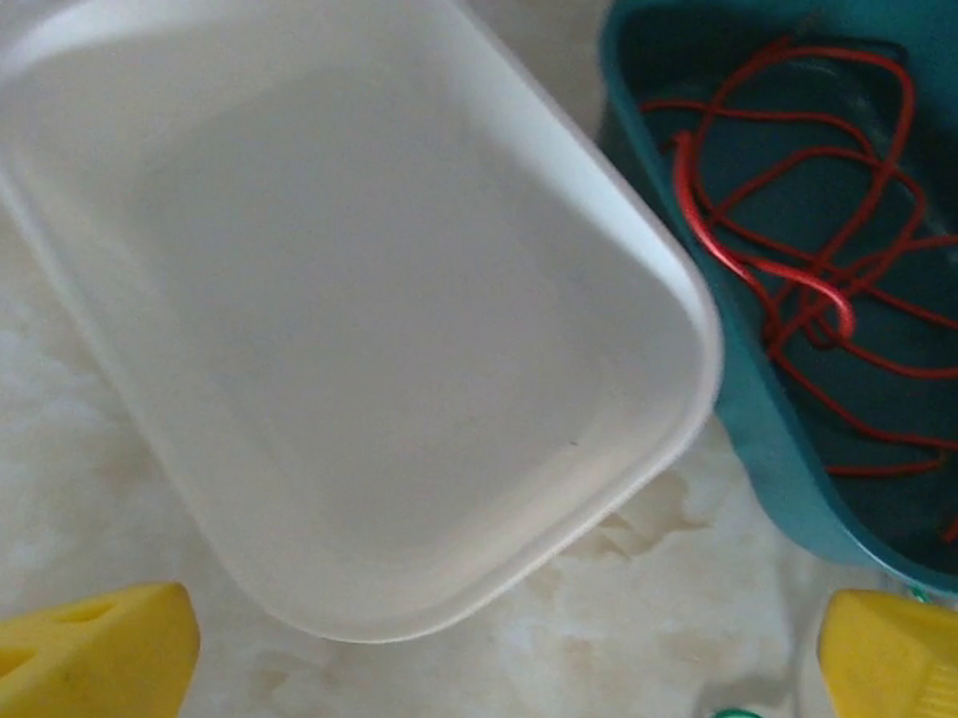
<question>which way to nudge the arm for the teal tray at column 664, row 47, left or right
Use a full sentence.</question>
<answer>Compared with the jaws, the teal tray at column 664, row 47 is off to the right.</answer>
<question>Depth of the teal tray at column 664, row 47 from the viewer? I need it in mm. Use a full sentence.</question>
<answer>Seen from the camera, the teal tray at column 664, row 47 lies at a depth of 265mm.</answer>
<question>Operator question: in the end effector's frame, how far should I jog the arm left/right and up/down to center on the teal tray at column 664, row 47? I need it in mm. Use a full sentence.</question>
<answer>The sideways and vertical offset from the gripper's axis to the teal tray at column 664, row 47 is 66mm right and 86mm up.</answer>
